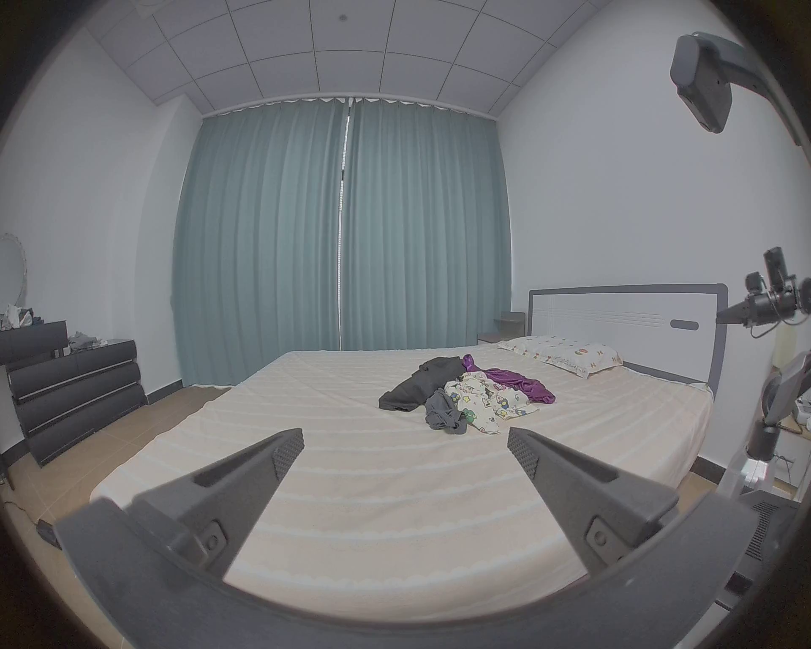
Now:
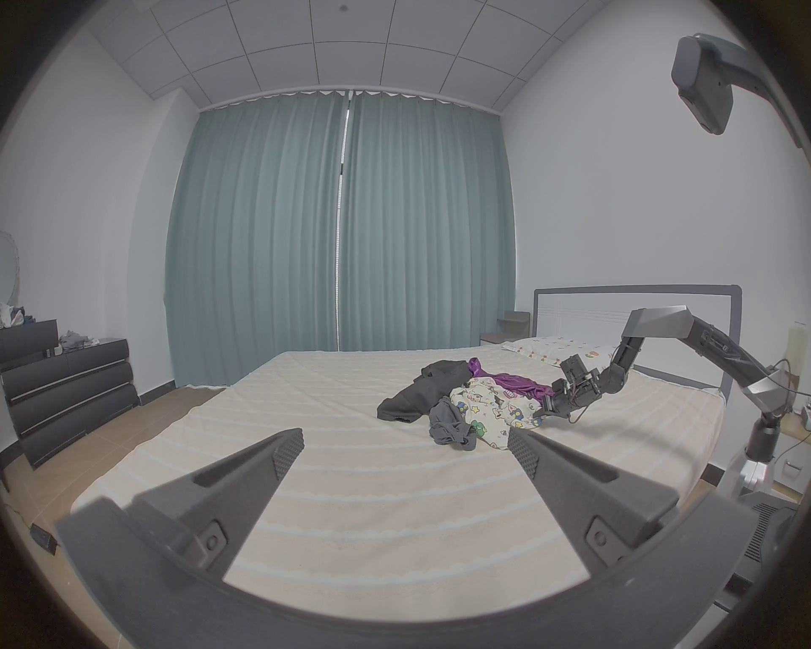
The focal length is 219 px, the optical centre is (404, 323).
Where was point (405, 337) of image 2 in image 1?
[405, 337]
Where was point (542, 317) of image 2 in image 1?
[537, 317]
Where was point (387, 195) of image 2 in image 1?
[387, 200]
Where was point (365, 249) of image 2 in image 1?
[366, 253]
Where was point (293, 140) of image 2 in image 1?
[295, 146]
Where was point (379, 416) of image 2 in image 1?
[380, 406]
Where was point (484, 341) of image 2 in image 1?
[481, 340]
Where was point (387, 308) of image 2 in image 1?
[387, 309]
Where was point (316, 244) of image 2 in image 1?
[319, 248]
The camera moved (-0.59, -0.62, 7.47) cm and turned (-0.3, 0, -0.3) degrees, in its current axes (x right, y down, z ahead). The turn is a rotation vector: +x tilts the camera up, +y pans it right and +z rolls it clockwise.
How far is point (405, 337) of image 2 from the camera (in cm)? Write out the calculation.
Match in image 1: (405, 337)
Lens distortion: small
Without the rotation = (405, 337) rotated by (0.3, 0, 0.3) degrees = (405, 336)
Parallax in y = 336 − 337 = -1 px, too small to triangulate
Estimated depth ≈ 181.8 cm
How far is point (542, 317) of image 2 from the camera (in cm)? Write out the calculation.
Match in image 1: (537, 317)
Lens distortion: too large to triangulate
Estimated depth ≈ 159.9 cm
